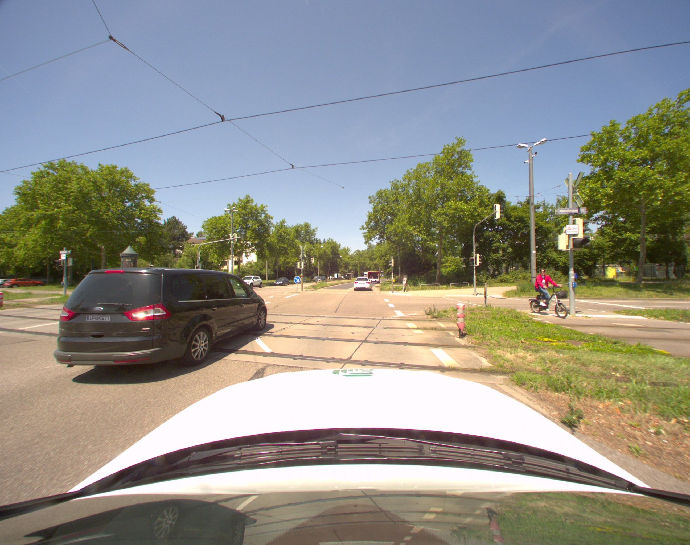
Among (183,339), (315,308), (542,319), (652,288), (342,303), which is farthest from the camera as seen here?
(652,288)

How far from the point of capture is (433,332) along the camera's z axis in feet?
22.8

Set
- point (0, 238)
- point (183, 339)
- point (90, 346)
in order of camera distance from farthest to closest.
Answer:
point (0, 238)
point (183, 339)
point (90, 346)

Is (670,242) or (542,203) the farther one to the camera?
(542,203)

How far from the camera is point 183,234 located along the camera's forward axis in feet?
217

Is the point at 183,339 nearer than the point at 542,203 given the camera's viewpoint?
Yes

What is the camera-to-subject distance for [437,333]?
678 centimetres

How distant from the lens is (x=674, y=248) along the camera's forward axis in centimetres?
2603

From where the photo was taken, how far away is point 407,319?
887 centimetres

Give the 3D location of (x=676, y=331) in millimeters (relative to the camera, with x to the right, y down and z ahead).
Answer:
(8608, 1564, 6809)

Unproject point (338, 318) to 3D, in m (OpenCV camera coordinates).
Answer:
(-0.40, 1.68, 9.33)

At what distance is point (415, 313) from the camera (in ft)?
33.4

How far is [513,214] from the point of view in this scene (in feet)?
93.5

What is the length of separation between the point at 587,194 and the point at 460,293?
11.7m

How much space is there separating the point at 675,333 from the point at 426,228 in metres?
24.5

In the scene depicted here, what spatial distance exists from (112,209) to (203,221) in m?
10.2

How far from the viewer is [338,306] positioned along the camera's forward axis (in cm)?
1288

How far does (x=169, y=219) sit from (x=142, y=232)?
3630 centimetres

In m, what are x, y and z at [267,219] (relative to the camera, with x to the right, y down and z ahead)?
(-14.19, -8.73, 44.68)

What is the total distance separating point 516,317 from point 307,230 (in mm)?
66986

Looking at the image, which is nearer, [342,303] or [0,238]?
[342,303]

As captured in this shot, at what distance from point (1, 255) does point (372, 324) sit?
249ft

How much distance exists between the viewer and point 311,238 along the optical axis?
6978cm
